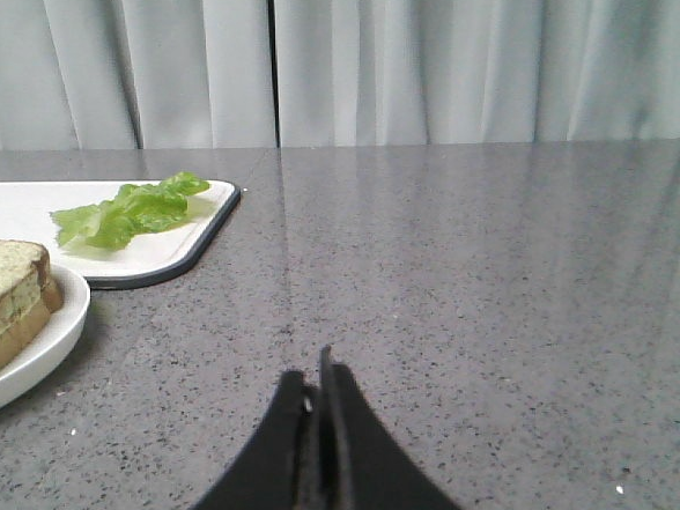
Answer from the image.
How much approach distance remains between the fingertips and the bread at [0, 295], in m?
0.171 m

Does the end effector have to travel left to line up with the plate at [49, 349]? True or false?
true

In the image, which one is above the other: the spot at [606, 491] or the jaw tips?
the jaw tips

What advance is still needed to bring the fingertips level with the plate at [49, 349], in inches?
5.8 in

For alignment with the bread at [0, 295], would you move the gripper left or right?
left

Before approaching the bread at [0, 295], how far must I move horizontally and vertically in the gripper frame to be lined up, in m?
0.162 m to the left, 0.052 m down

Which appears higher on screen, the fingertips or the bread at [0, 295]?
the bread at [0, 295]

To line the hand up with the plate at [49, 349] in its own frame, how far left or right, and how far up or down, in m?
0.129 m to the left, 0.070 m down

